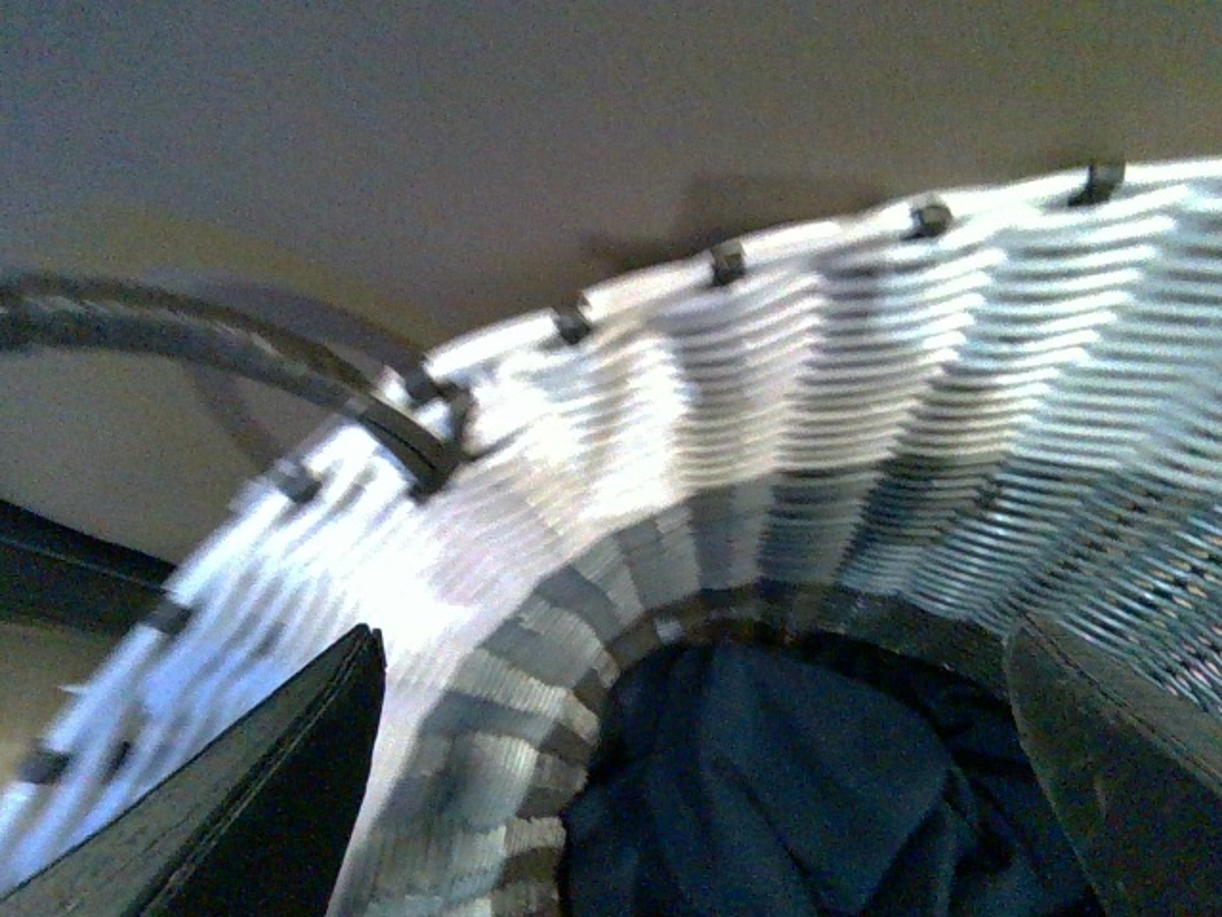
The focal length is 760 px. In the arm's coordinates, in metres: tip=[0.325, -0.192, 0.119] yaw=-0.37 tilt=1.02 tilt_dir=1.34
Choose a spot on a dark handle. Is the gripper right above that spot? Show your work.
Dark handle: pixel (62, 314)
Spot straight below the gripper: (759, 800)
Gap right in the image ≈ -0.093 m
Gap up in the image ≈ 0.050 m
Image right, in the arm's axes = (cos(yaw), sin(yaw)) = (cos(-0.37), sin(-0.37)) = (0.932, -0.362)
Image up, in the arm's axes = (-sin(yaw), cos(yaw)) = (0.362, 0.932)
Move = gap right · image right + gap up · image up = -0.093 · (0.932, -0.362) + 0.050 · (0.362, 0.932) = (-0.069, 0.080) m
Goal = tip + move = (0.325, -0.192) + (-0.069, 0.080) = (0.256, -0.112) m
Distance to move = √((-0.069)² + 0.080²) = 0.106 m
Lined up (within 0.02 m)? 0.106 ≥ 0.02, so no
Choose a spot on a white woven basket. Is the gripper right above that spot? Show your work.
White woven basket: pixel (905, 434)
Spot straight below the gripper: (759, 800)
Gap right in the image ≈ 0.060 m
Gap up in the image ≈ 0.099 m
Image right, in the arm's axes = (cos(yaw), sin(yaw)) = (cos(-0.37), sin(-0.37)) = (0.932, -0.362)
Image up, in the arm's axes = (-sin(yaw), cos(yaw)) = (0.362, 0.932)
Move = gap right · image right + gap up · image up = 0.060 · (0.932, -0.362) + 0.099 · (0.362, 0.932) = (0.092, 0.071) m
Goal = tip + move = (0.325, -0.192) + (0.092, 0.071) = (0.417, -0.121) m
Distance to move = √(0.092² + 0.071²) = 0.116 m
Lined up (within 0.02 m)? 0.116 ≥ 0.02, so no
